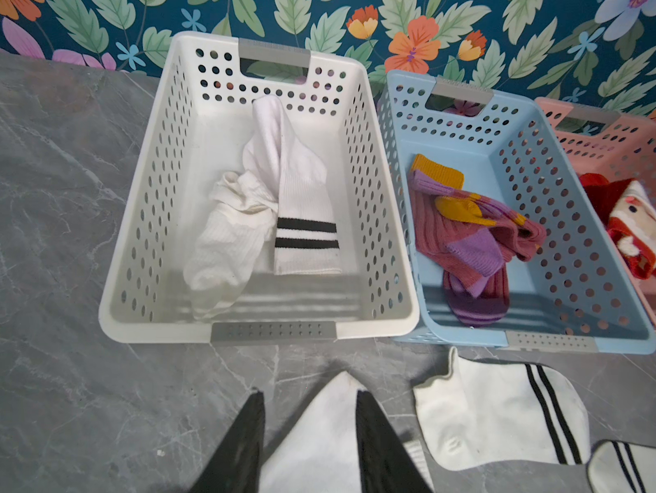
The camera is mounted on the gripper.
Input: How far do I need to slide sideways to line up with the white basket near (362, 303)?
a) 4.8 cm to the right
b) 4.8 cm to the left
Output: a
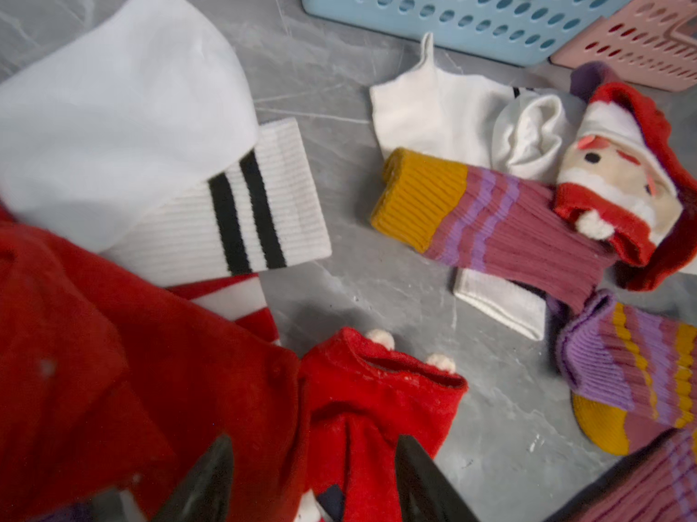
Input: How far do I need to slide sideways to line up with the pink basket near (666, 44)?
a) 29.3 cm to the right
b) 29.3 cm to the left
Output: a
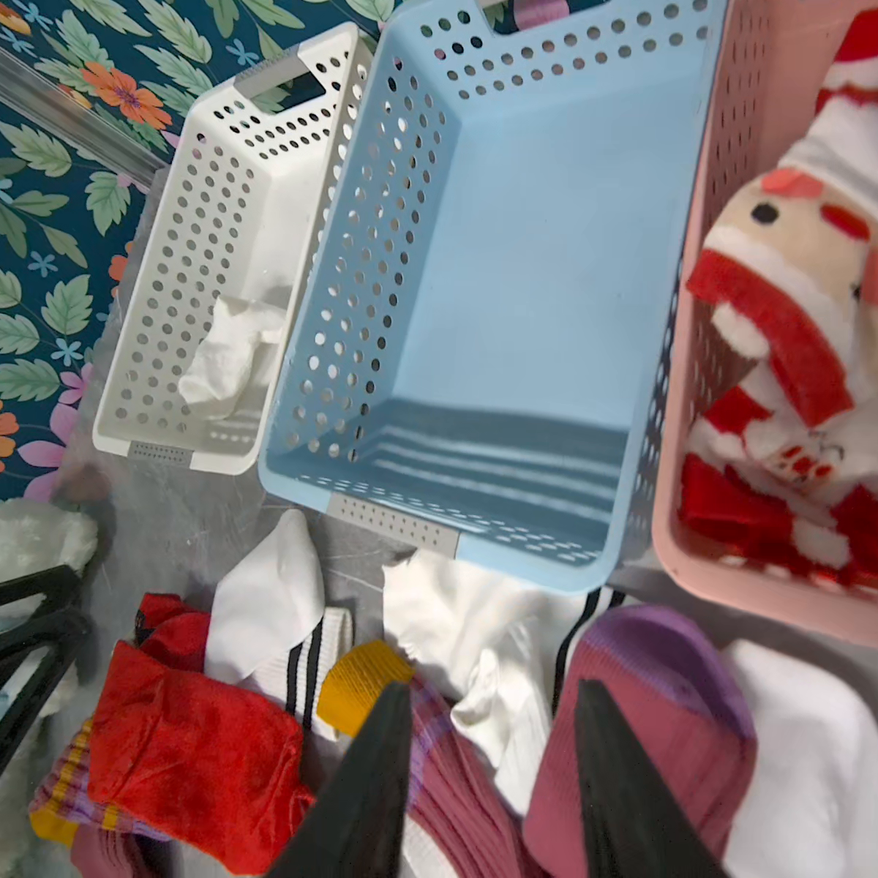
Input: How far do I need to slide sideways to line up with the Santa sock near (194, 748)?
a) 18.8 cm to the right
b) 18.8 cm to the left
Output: b
